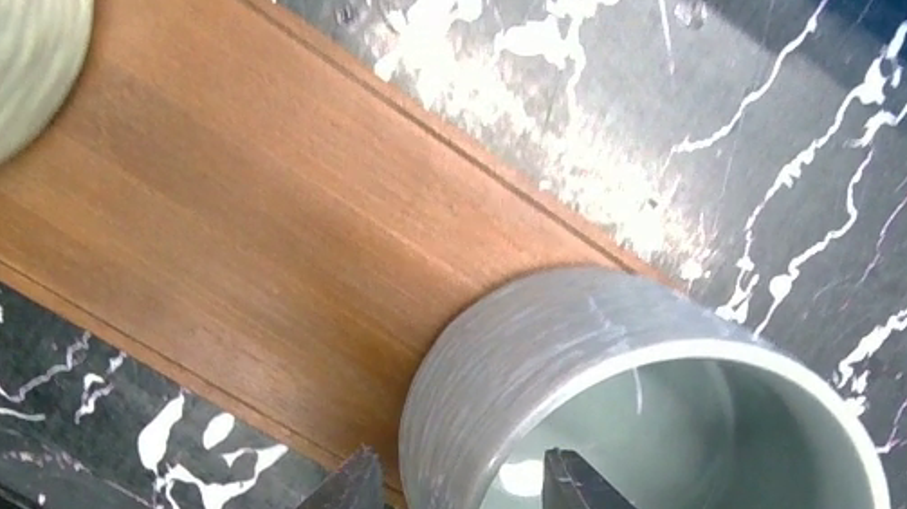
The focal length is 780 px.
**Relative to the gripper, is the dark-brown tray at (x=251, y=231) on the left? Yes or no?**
yes

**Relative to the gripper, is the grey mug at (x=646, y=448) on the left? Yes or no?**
no

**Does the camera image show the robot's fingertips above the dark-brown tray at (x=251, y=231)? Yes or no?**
No.

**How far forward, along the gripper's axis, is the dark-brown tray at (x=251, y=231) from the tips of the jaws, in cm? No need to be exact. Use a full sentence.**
Looking down the gripper's axis, the fingertips are behind the dark-brown tray at (x=251, y=231) by 8 cm.

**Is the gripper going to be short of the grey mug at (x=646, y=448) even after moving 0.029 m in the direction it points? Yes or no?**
yes

